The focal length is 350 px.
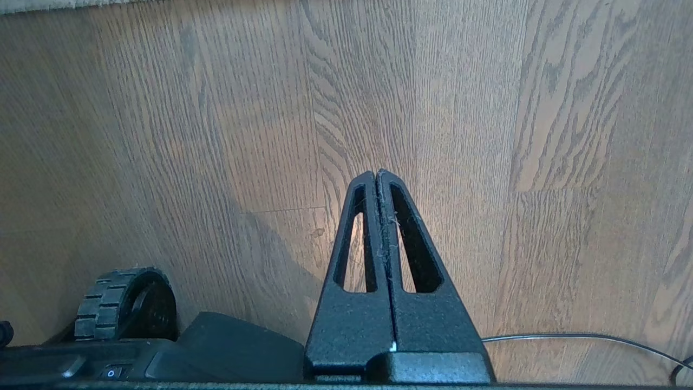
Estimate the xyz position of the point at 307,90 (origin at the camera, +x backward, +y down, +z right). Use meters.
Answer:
(-0.424, -0.129, -0.048)

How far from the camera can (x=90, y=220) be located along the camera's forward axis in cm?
50.2

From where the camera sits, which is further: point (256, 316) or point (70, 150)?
point (256, 316)

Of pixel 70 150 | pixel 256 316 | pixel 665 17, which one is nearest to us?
pixel 665 17

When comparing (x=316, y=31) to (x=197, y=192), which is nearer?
(x=316, y=31)

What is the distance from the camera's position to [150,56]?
41.0 cm

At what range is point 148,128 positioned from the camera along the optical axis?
446 mm

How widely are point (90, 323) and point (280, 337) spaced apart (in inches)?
9.74

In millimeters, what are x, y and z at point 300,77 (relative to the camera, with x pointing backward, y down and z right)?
(-418, -143, -57)

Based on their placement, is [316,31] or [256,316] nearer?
[316,31]

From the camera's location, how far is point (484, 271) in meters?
0.52

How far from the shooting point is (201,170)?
46.9 centimetres

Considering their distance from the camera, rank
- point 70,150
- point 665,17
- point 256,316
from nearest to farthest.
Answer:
point 665,17 < point 70,150 < point 256,316

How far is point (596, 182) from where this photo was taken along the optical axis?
464mm

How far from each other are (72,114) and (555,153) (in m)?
0.62

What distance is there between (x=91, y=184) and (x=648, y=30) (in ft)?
2.37

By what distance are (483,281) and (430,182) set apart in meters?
0.18

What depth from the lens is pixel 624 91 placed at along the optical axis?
418mm

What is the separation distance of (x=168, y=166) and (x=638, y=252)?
0.69m

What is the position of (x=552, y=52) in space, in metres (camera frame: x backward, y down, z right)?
(-0.400, -0.167, 0.238)

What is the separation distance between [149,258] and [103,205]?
3.93 inches

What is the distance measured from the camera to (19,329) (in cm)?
58.7

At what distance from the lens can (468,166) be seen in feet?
1.49
